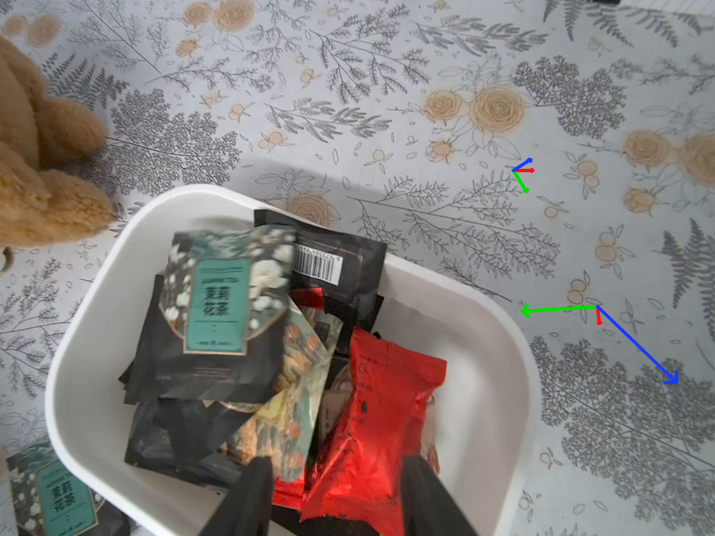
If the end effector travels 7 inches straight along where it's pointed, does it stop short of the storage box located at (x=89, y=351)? No.
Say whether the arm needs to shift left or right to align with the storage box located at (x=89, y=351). Pretty sure it's left.
